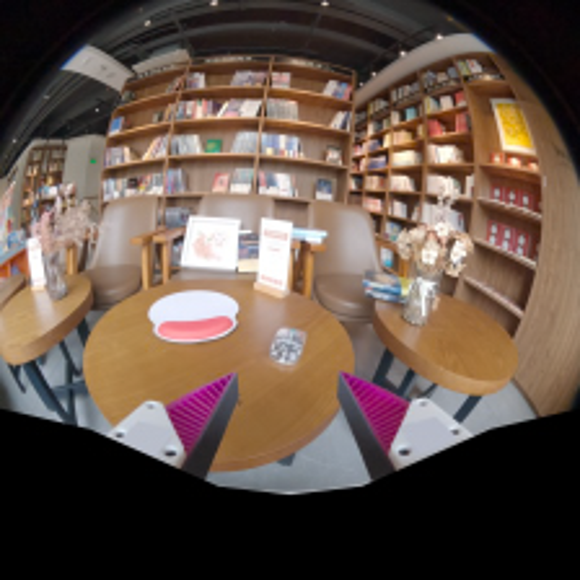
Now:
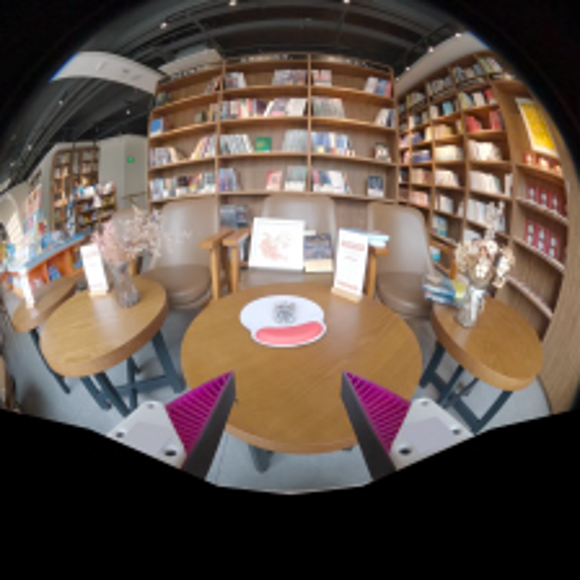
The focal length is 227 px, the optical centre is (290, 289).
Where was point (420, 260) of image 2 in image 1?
[366, 260]
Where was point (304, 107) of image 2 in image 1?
[257, 109]
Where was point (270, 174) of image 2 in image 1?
[218, 177]
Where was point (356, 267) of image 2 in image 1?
[279, 259]
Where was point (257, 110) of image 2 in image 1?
[212, 110]
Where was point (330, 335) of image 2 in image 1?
[240, 331]
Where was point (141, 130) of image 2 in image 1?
[103, 130]
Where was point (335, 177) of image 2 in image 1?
[282, 179]
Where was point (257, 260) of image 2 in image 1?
[190, 259]
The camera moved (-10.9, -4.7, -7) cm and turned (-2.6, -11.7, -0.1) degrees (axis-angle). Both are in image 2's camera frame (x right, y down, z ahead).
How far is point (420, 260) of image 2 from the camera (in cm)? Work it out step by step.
Same point in image 1: (366, 260)
Lens distortion: too large to triangulate
Estimated depth: about 129.8 cm
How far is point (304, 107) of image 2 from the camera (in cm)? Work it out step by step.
Same point in image 1: (257, 109)
Lens distortion: too large to triangulate
Estimated depth: about 161.8 cm
